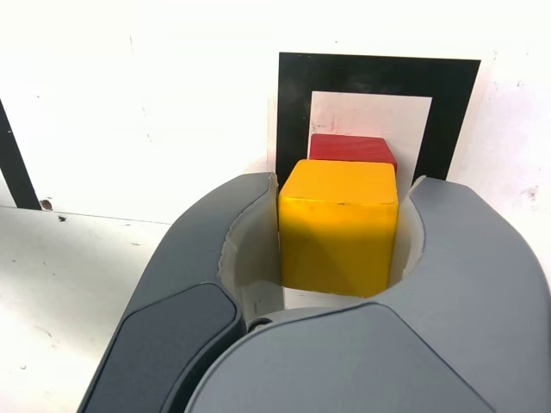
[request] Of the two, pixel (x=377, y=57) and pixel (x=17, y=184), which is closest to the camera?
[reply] pixel (x=377, y=57)
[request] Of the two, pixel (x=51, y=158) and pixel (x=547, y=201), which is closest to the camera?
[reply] pixel (x=547, y=201)
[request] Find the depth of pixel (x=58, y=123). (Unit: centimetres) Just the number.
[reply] 20.6
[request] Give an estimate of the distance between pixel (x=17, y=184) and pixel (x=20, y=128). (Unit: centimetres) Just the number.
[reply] 4.4
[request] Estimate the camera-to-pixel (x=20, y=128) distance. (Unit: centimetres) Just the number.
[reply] 21.1
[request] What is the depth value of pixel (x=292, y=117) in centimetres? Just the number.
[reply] 18.5
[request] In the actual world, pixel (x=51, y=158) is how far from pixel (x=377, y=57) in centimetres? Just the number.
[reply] 20.9
